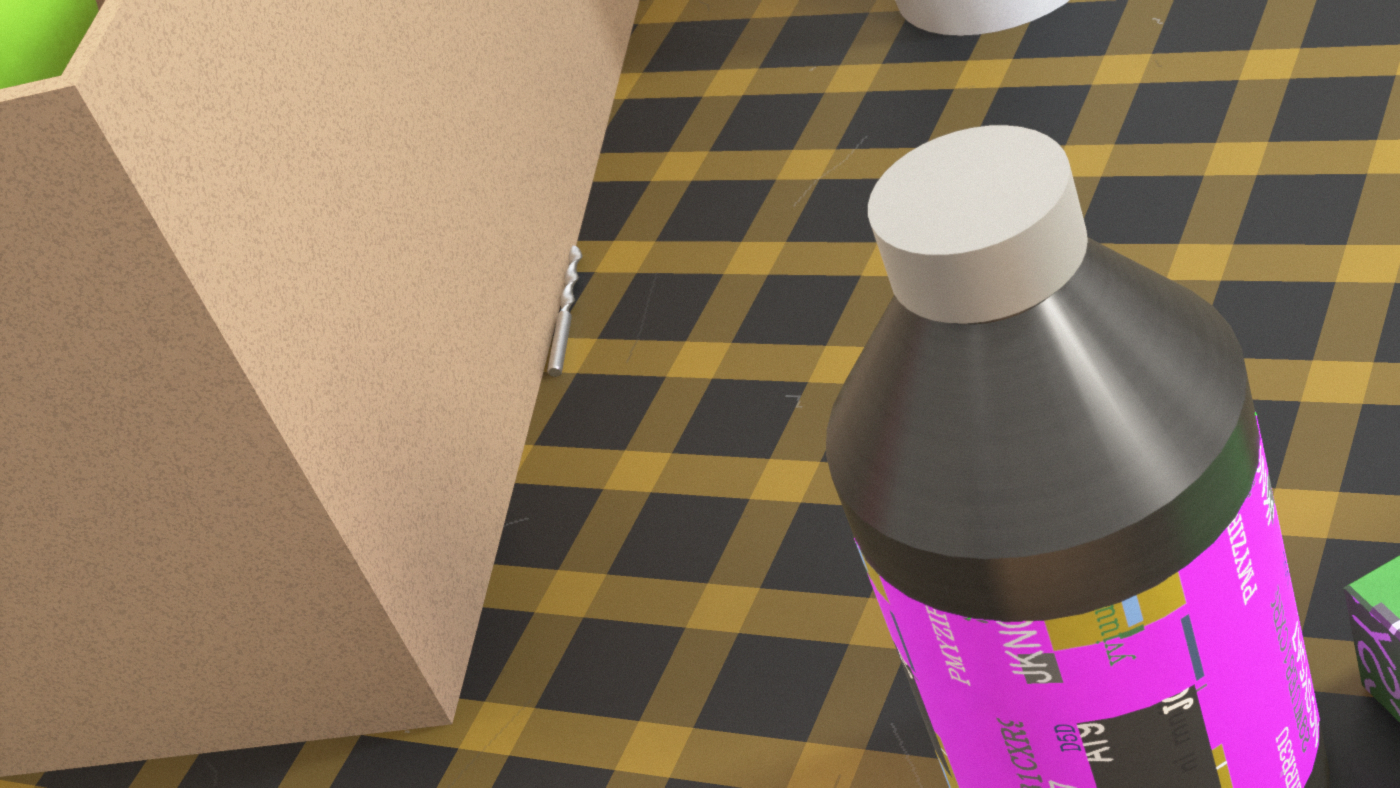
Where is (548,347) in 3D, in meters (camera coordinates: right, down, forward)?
(-0.039, -0.012, 0.567)

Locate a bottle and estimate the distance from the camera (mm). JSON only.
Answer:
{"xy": [1065, 495], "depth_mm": 321}

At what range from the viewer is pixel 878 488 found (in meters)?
0.34

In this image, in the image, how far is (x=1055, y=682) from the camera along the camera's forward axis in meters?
0.34

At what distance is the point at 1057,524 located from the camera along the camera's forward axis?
1.056 feet

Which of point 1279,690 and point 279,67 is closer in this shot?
point 1279,690

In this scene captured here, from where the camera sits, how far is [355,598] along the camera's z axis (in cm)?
45.3

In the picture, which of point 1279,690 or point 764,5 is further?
point 764,5

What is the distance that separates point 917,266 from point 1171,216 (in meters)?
0.23

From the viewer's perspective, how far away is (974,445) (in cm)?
32.4

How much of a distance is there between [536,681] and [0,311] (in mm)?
140

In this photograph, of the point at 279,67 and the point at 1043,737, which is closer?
the point at 1043,737

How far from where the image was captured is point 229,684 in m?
0.48

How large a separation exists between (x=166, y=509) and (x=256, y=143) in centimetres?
7.5

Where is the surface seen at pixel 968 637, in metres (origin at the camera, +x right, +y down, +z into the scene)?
(0.041, 0.038, 0.341)

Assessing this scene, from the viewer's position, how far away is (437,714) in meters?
0.47

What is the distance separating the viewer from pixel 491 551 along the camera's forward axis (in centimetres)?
51.2

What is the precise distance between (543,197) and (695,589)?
5.53 inches
